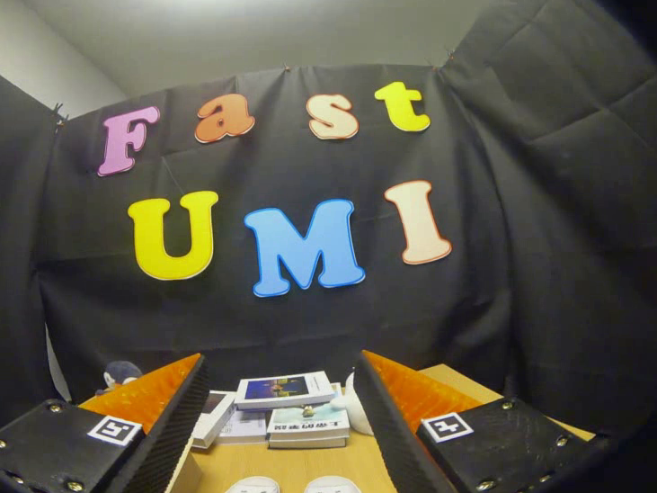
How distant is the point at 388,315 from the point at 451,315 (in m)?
0.229

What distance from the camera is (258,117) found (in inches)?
39.74

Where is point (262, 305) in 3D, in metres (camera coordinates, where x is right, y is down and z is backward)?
(-0.209, 0.221, -0.926)

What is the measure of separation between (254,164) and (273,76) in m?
0.509

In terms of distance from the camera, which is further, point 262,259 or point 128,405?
point 262,259

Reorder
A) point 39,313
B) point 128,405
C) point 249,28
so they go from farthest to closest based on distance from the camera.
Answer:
point 249,28, point 39,313, point 128,405

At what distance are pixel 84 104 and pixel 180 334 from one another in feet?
6.055

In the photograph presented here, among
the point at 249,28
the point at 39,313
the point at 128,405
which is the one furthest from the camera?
the point at 249,28

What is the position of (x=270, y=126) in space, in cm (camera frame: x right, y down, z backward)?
(-20.2, -51.7, -100.7)

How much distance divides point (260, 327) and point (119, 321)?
1.727 feet

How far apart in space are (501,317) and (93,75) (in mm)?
2883

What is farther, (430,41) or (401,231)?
(430,41)

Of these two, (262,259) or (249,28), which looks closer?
(262,259)

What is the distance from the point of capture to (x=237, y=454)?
452mm

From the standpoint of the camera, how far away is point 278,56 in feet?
5.357

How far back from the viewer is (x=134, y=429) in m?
0.055

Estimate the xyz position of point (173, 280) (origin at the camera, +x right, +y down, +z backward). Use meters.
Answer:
(-0.517, 0.135, -0.893)

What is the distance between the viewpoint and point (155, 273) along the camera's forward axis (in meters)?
0.885

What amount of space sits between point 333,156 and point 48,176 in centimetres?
125.4

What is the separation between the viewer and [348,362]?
0.936 meters

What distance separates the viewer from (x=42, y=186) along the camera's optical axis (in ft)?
2.581

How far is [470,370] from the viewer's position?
89.3 cm

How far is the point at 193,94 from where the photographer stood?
1.001 meters
